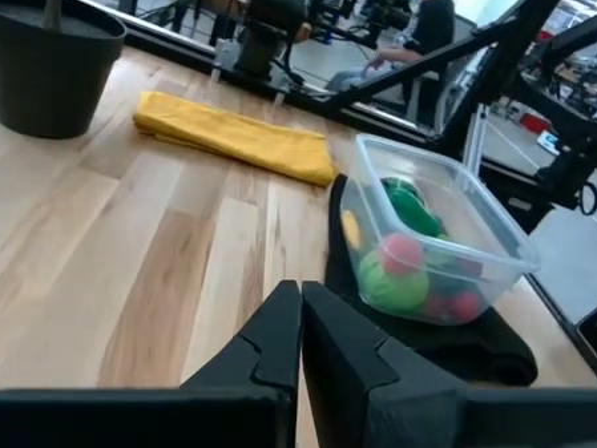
Operator: What is the depth value of the spot at pixel (0, 137) in cm? Answer in JSON.
Robot: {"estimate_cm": 34.0}
Operator: What's the depth of the spot at pixel (557, 287) in this frame in cm? Answer in JSON.
Robot: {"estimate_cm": 275.3}
Operator: How far off is the spot at pixel (286, 49) from whoever took this picture in cm? Answer in JSON.
Robot: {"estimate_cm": 70.2}
Operator: Quick one: how much further out is the spot at pixel (95, 142) than the spot at pixel (92, 39) in cm? Answer in JSON.
Robot: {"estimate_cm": 6.9}
Operator: Measure the spot at pixel (92, 39) to the spot at pixel (41, 65), straight line. In cm, please. Answer in JSON.
Robot: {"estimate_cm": 4.4}
Operator: Estimate the distance that separates the spot at pixel (210, 174) and the spot at pixel (0, 137). In cm, please. Answer in JSON.
Robot: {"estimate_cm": 18.3}
Operator: Find the distance between the spot at pixel (41, 65) and the camera. In cm, please. Answer in JSON.
Robot: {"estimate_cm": 31.6}
Operator: What is the distance between the camera and the spot at pixel (210, 174) in cm? Answer in JSON.
Robot: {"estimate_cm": 42.6}
